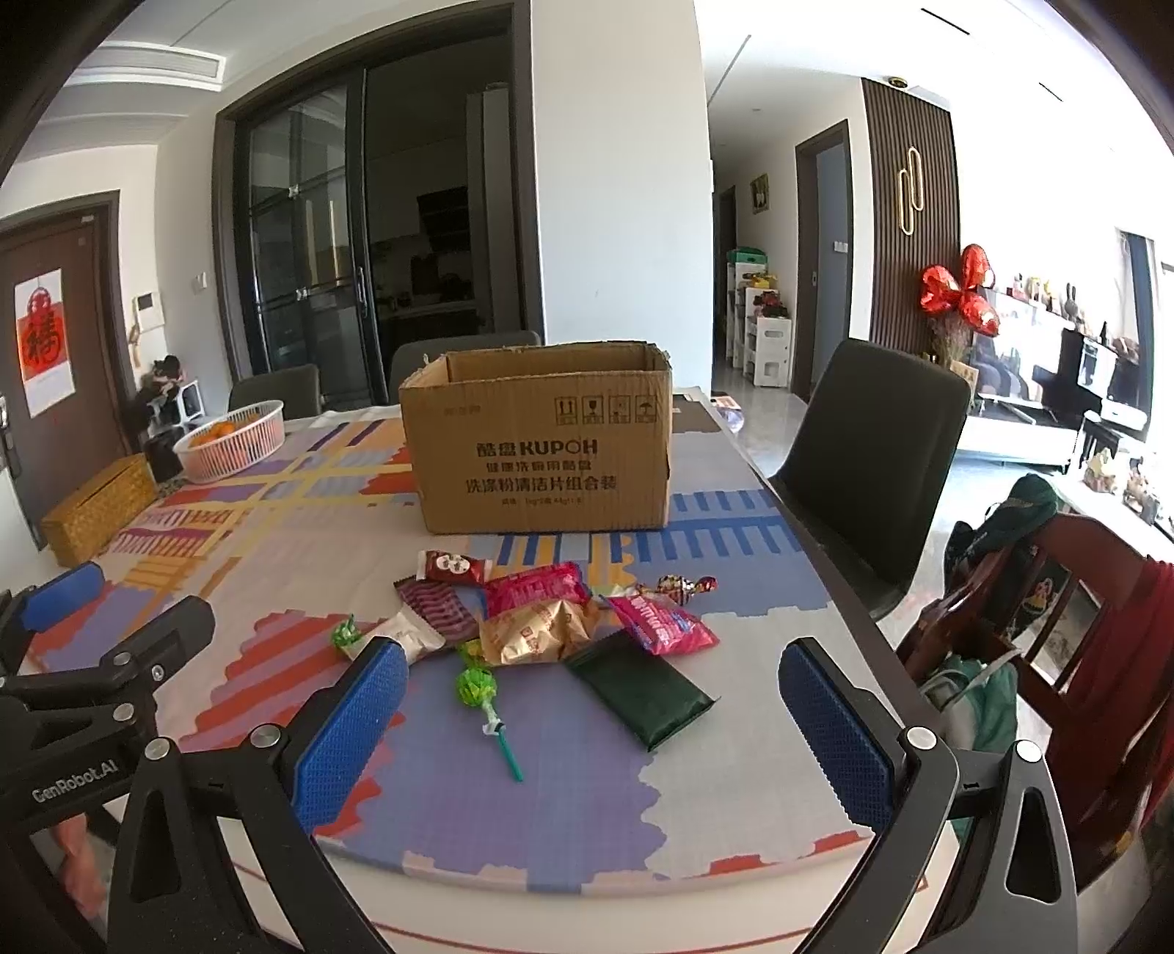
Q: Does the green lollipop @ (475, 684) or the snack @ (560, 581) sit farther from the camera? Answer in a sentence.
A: Comparing how far the green lollipop @ (475, 684) and the snack @ (560, 581) are from the camera, the farther is the snack.
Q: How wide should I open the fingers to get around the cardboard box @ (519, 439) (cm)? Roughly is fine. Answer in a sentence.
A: From the image, the width of the cardboard box @ (519, 439) is estimated at 23 cm.
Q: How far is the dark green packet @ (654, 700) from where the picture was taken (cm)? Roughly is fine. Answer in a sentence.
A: Along the camera's viewing axis, the dark green packet @ (654, 700) is 25 cm out.
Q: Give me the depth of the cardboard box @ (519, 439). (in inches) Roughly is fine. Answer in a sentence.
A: The distance from the camera to the cardboard box @ (519, 439) is 15 in.
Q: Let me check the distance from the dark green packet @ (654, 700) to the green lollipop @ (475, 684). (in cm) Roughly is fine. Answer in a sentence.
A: The Euclidean distance from the dark green packet @ (654, 700) to the green lollipop @ (475, 684) measures 11 cm.
